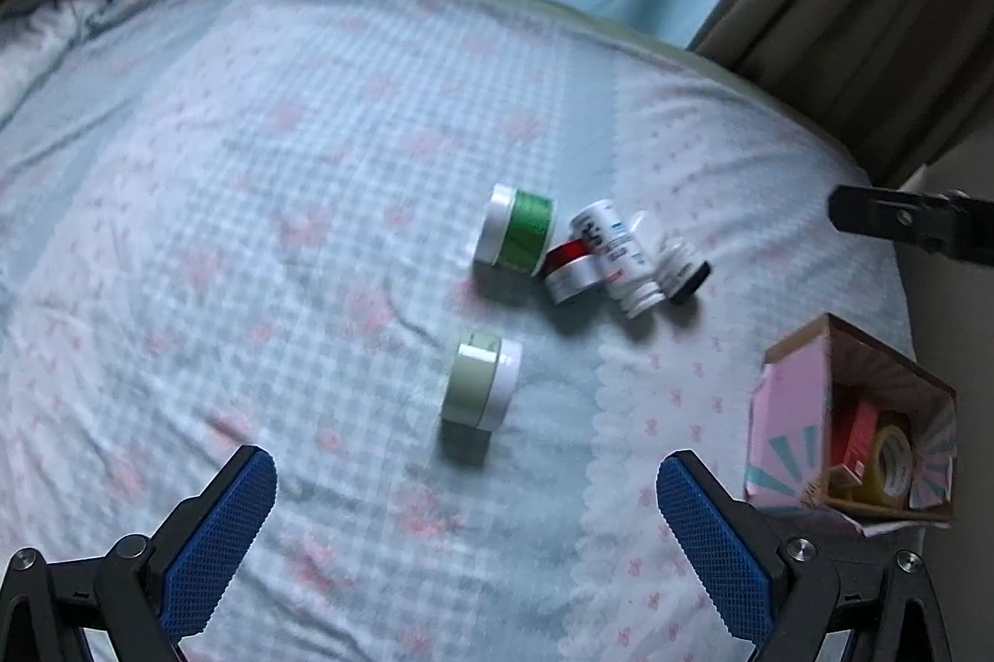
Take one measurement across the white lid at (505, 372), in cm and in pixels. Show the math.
Actual span ~ 6.5 cm
Edge pixels: (489, 431), (515, 340)
Span in pixels = sqrt((515 - 489)**2 + (431 - 340)**2) = 95 px
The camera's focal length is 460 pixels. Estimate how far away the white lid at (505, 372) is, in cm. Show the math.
Depth = focal length * actual span / span in pixels = 460 * 6.5 / 95 = 31.5 cm
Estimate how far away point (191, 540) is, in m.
0.07
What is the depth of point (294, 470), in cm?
30.4
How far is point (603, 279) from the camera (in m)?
0.37
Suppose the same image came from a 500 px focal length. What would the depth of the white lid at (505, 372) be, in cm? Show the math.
Depth = focal length * actual span / span in pixels = 500 * 6.5 / 95 = 34.2 cm
